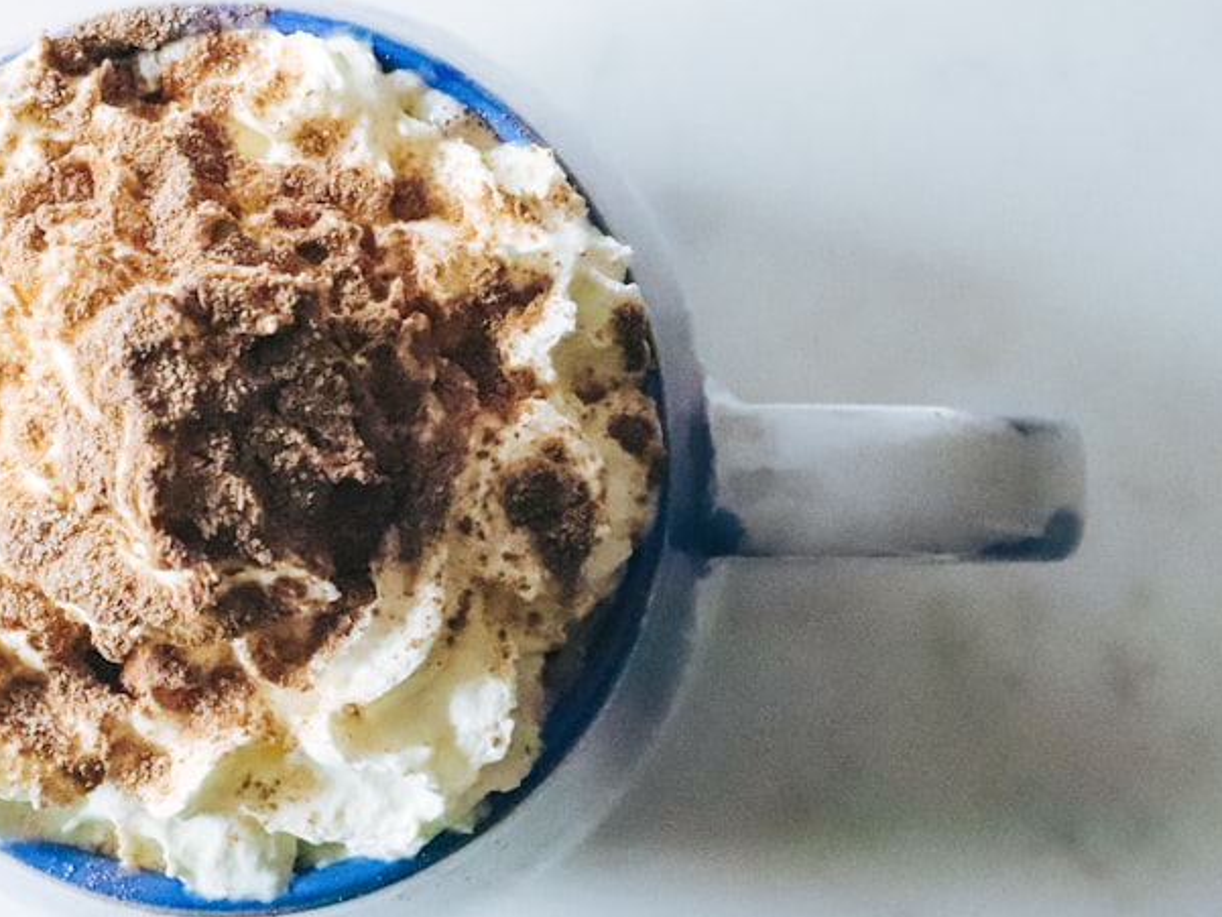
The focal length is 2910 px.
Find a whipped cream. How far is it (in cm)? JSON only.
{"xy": [214, 448], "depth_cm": 27.5}
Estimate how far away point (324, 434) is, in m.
0.28
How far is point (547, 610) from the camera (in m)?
0.29
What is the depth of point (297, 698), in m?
0.28
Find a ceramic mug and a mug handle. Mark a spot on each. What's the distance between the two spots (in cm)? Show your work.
Ceramic mug: pixel (647, 613), depth ≈ 30.1 cm
Mug handle: pixel (891, 482), depth ≈ 30.4 cm
Gap in the image plane ≈ 2.9 cm
Depth gap = 30.4 - 30.1 = 0.3 cm
Straight-line distance = √(gap in the image plane² + depth gap²) = √(2.9² + 0.3²) = 2.9 cm
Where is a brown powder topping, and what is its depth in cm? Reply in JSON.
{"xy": [202, 405], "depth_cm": 27.3}
